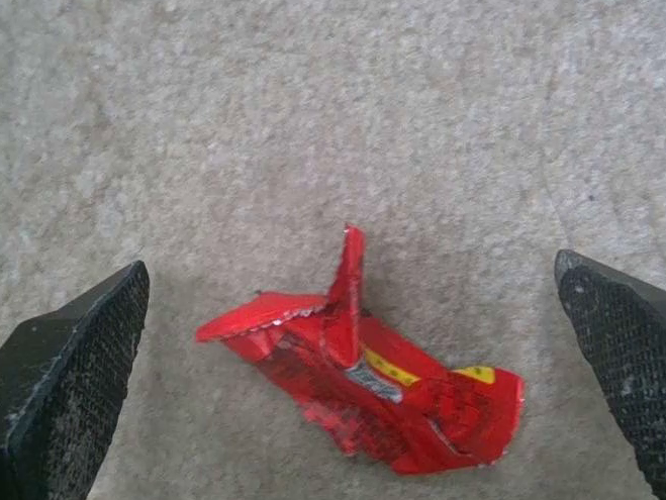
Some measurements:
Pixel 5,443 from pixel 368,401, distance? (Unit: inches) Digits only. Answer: 3.2
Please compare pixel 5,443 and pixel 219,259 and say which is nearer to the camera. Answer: pixel 5,443
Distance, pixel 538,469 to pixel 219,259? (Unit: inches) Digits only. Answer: 4.1
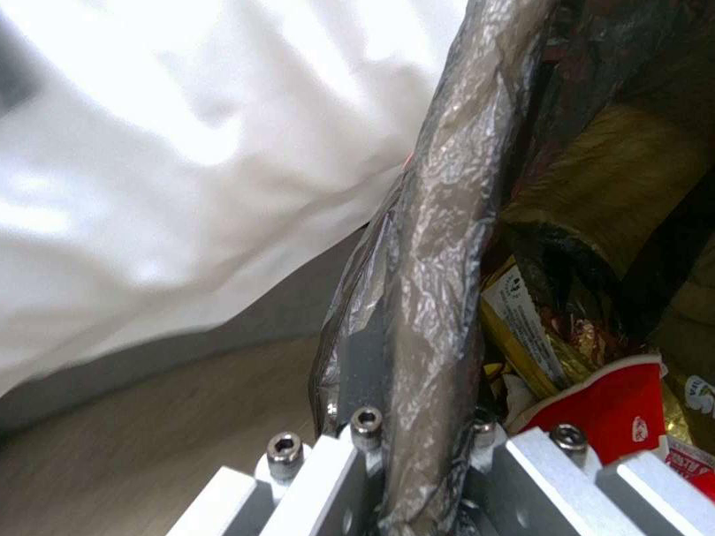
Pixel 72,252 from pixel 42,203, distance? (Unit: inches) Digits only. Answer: 1.2
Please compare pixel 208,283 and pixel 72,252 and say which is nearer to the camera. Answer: pixel 72,252
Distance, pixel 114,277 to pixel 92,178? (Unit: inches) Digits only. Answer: 2.4
